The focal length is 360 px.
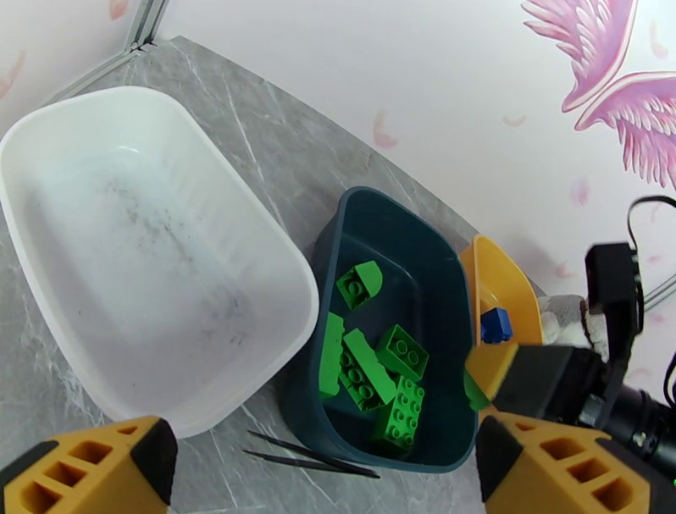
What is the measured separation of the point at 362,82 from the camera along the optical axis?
45.6 centimetres

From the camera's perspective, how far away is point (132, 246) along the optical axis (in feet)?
0.76

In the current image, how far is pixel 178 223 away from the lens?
266 millimetres

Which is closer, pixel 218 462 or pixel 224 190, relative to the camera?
pixel 218 462

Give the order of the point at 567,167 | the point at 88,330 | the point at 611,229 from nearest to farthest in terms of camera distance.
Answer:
1. the point at 88,330
2. the point at 567,167
3. the point at 611,229

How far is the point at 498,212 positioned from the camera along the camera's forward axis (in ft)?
1.89

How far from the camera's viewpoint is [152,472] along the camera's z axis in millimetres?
72

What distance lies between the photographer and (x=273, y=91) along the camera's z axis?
462 mm

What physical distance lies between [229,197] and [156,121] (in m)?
0.10

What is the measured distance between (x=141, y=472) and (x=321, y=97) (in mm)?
504

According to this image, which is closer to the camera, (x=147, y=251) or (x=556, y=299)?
(x=147, y=251)

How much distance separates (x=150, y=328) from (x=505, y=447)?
0.22 metres

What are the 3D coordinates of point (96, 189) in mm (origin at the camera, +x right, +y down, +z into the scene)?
(-193, -56, 233)

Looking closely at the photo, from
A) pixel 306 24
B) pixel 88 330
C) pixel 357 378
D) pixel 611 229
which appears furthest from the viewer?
pixel 611 229

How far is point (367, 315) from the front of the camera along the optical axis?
0.34 metres

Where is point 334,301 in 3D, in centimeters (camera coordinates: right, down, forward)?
(-0.3, 4.0, 32.0)

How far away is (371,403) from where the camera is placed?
268 millimetres

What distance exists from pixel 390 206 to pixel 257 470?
263mm

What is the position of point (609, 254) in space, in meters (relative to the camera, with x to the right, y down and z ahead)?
(0.174, -0.003, 0.175)

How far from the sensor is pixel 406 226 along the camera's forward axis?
36.4 centimetres

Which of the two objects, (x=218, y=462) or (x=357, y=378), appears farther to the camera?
(x=357, y=378)

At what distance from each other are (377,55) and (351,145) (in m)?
0.14

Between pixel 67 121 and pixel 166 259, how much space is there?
0.14 m
